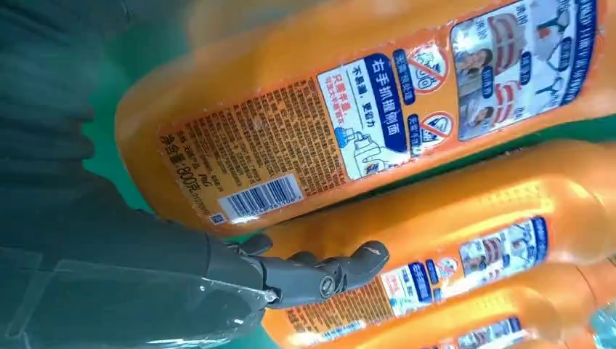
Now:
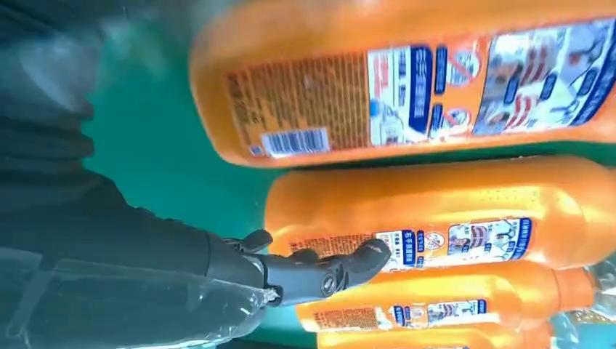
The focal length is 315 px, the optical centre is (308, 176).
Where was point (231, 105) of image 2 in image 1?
[174, 172]
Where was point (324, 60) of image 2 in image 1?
[269, 95]
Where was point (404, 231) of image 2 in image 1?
[412, 265]
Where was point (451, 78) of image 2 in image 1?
[418, 83]
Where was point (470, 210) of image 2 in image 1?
[475, 223]
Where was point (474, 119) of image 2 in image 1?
[457, 123]
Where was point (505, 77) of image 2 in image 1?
[477, 68]
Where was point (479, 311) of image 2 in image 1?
[514, 330]
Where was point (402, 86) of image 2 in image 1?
[367, 105]
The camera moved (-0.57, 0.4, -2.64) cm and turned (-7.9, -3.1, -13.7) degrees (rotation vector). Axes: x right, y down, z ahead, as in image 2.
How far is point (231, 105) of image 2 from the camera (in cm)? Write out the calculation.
Same point in image 1: (174, 172)
Lens distortion: small
Corrected for the turn = (174, 172) rotated by (7.9, 3.1, 13.7) degrees = (201, 99)
Disparity in x = 201 - 231 = -30 px
Pixels from centre = 201 - 308 = -107 px
Depth = (focal length * move right - pixels from centre * move ahead) / disparity = (315 * (-0.57) - (-107) * (-2.64)) / (-30) = (-179.55 - 282.48) / (-30) = -462.03 / (-30) = 15.4 cm
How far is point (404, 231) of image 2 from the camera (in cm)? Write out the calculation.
Same point in image 1: (412, 265)
Lens distortion: small
Corrected for the turn = (412, 265) rotated by (7.9, 3.1, 13.7) degrees = (408, 245)
Disparity in y = 245 - 231 = 14 px
Pixels from centre = 245 - 176 = 69 px
Depth = (focal length * move down - pixels from centre * move ahead) / disparity = (315 * 0.4 - 69 * (-2.64)) / 14 = (126 - (-182.16)) / 14 = 308.16 / 14 = 22.0 cm
